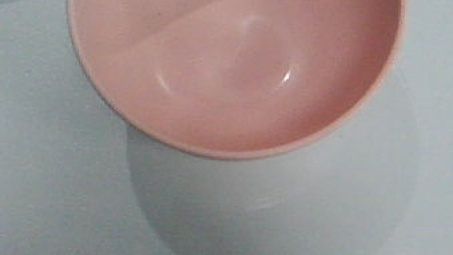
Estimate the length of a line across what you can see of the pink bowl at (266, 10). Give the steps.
Physical span ≈ 13.3 cm
Edges: (68, 10), (401, 10)
Apparent span = 401 - 68 = 333 px
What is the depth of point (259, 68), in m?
0.312
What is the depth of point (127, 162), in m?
0.310
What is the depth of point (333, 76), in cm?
29.2
